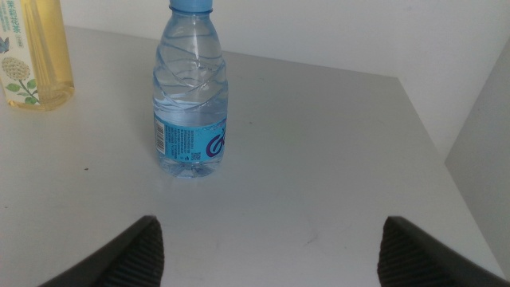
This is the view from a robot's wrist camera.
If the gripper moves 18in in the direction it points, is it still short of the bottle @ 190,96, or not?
no

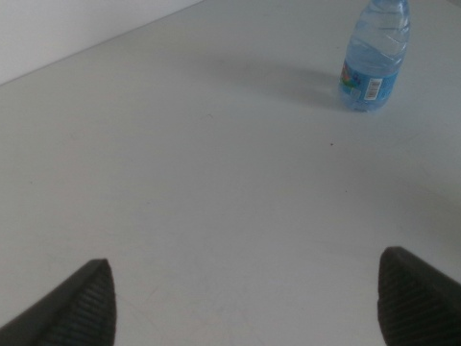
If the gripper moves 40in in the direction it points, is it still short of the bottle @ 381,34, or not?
no

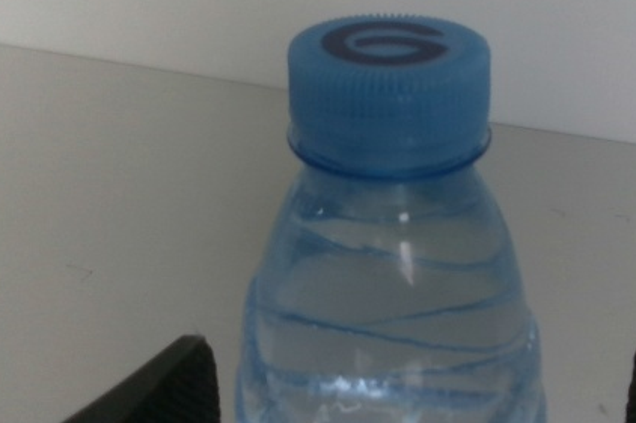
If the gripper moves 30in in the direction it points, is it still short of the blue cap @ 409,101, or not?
no

